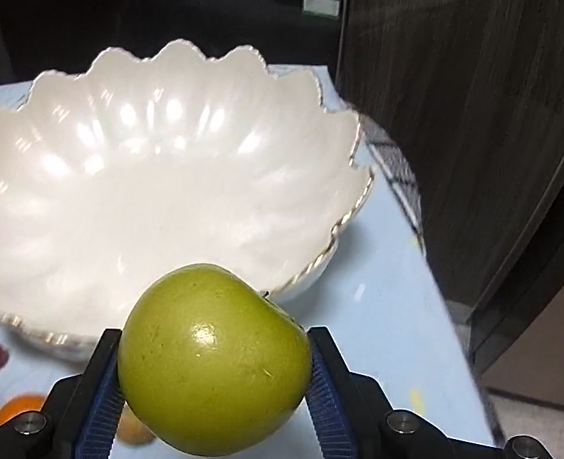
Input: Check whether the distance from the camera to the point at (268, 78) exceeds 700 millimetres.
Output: Nope
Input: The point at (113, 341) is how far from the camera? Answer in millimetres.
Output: Somewhere near 102 millimetres.
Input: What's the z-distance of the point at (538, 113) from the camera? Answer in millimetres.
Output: That's 459 millimetres.
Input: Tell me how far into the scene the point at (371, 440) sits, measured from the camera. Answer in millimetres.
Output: 72 millimetres or so.
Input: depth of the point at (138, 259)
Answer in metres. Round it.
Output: Approximately 0.27 metres.
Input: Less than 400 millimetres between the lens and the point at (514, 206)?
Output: Nope
